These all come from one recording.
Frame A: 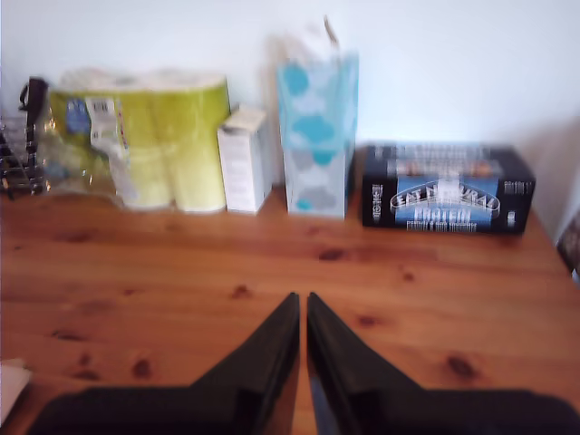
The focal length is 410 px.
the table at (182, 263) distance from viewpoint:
59.1 centimetres
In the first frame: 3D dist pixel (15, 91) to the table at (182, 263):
53.5 centimetres
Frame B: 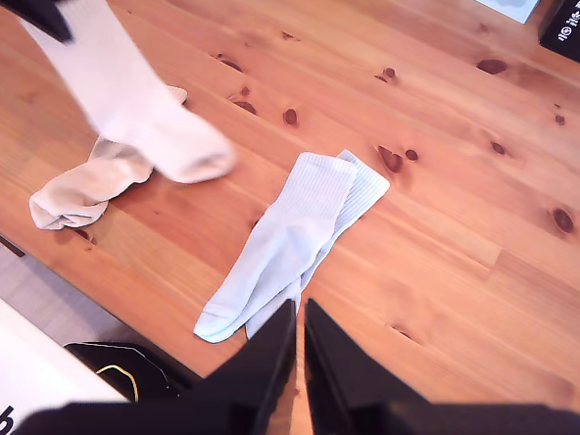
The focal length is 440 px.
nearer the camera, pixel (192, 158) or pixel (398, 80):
Pixel (192, 158)
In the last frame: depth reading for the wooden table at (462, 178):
50.6 centimetres
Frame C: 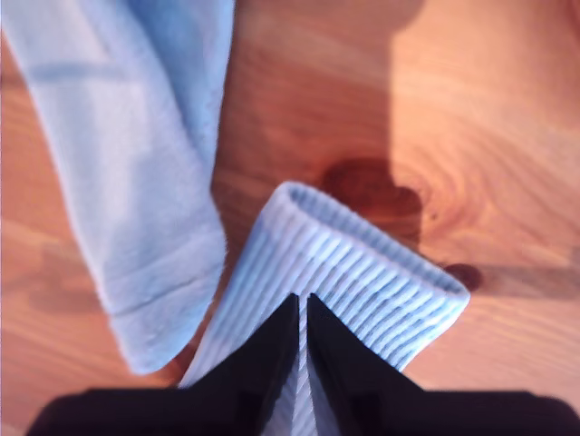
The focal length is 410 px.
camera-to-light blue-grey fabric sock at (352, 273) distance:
12.8 centimetres
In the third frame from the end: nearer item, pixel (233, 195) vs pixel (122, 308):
Pixel (122, 308)
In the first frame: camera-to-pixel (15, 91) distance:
79.7 centimetres
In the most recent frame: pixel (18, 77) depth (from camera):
13.0 centimetres
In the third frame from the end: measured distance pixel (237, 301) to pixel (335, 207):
24.1 centimetres
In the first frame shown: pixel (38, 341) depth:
47.5 centimetres
